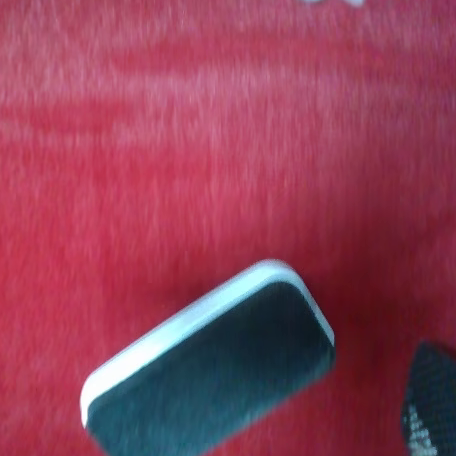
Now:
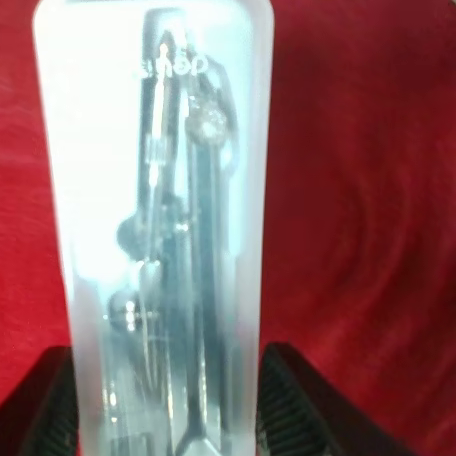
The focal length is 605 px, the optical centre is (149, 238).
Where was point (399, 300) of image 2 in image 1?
out of view
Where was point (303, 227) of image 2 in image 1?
out of view
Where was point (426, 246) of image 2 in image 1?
out of view
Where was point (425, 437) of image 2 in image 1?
out of view
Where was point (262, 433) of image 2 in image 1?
on the gripper
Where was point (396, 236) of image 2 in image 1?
out of view
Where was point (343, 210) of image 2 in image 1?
out of view
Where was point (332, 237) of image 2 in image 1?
out of view
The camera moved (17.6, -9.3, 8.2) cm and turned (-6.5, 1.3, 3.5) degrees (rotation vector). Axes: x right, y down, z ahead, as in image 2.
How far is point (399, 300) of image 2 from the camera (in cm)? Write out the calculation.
In image 1: out of view, so can't triangulate
Estimated depth ≈ 25.0 cm
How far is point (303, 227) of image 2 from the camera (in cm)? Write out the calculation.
In image 1: out of view, so can't triangulate
Estimated depth ≈ 23.2 cm
